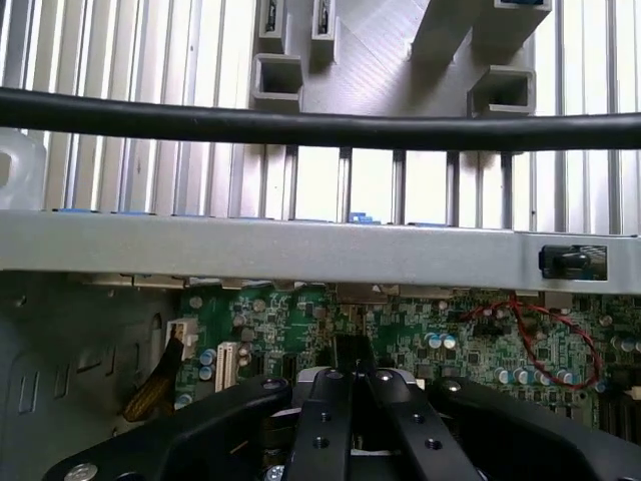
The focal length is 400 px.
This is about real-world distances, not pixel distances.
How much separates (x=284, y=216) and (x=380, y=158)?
0.266 feet

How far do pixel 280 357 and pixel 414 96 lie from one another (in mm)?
206

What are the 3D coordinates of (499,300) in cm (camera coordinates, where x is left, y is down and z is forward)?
(-11.8, 3.6, 25.8)

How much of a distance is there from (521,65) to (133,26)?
290 mm

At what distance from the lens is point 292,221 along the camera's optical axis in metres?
0.11

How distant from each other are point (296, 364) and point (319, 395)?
15.5cm

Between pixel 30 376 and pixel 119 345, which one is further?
pixel 119 345

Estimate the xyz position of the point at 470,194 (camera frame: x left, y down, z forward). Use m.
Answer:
(-0.109, -0.036, 0.286)

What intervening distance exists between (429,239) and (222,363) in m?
0.18

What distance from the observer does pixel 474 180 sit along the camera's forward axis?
28.7 centimetres

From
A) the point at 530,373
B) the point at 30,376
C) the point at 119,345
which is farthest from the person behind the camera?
the point at 530,373

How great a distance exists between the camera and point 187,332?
0.24 meters

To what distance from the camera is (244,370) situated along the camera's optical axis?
0.834 feet

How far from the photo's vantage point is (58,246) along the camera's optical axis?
4.18 inches

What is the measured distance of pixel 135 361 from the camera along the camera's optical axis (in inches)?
8.62

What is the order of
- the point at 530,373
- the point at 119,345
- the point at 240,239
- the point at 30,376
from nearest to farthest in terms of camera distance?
1. the point at 240,239
2. the point at 30,376
3. the point at 119,345
4. the point at 530,373

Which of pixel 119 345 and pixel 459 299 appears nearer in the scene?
pixel 119 345

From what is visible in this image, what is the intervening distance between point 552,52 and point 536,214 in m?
0.13

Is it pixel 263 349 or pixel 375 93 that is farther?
pixel 375 93

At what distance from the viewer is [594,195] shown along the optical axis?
287 mm

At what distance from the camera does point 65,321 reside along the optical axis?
0.15 m

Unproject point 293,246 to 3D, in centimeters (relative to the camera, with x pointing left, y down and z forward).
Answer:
(0.7, 0.0, 10.8)

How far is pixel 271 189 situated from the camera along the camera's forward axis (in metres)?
0.28
